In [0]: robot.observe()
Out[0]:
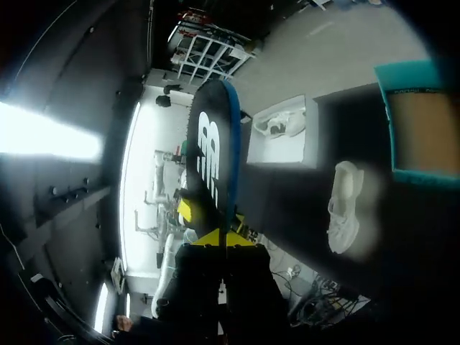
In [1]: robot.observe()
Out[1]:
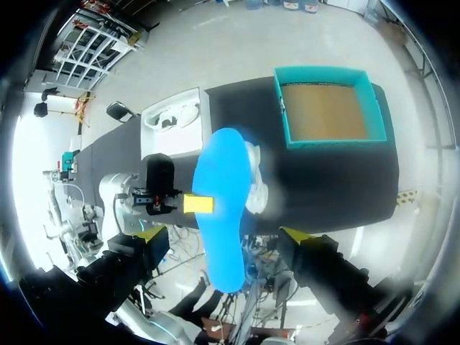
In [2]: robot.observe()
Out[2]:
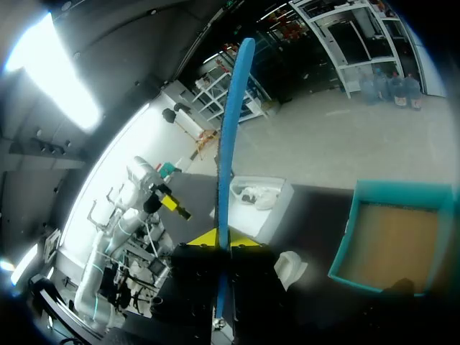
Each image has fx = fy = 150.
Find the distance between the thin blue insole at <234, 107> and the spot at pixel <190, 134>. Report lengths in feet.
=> Around 17.0 ft
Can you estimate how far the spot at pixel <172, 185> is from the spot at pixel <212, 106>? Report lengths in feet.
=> Around 12.2 ft
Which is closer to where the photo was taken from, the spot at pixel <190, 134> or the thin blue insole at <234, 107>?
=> The thin blue insole at <234, 107>
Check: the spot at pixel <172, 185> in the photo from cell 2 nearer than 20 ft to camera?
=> Yes
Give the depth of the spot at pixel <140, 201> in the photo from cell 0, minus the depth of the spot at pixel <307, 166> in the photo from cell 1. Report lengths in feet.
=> 11.4 ft
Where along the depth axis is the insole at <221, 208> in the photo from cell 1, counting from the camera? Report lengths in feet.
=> Around 0.7 ft
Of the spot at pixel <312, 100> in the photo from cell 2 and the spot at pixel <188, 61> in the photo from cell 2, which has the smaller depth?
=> The spot at pixel <312, 100> in the photo from cell 2
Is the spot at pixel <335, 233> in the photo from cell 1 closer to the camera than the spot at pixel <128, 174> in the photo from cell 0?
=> Yes
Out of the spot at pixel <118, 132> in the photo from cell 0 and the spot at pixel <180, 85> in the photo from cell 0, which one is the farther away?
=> The spot at pixel <180, 85> in the photo from cell 0
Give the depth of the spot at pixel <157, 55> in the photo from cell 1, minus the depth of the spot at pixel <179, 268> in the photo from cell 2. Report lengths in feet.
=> 5.7 ft
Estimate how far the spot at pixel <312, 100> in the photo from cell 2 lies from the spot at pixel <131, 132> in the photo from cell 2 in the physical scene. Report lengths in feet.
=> Around 16.1 ft
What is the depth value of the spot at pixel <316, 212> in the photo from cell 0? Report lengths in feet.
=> Around 1.6 ft
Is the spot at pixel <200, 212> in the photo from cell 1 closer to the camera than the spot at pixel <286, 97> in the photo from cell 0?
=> Yes
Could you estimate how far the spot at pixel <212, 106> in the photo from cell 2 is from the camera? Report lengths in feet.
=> Around 16.1 ft
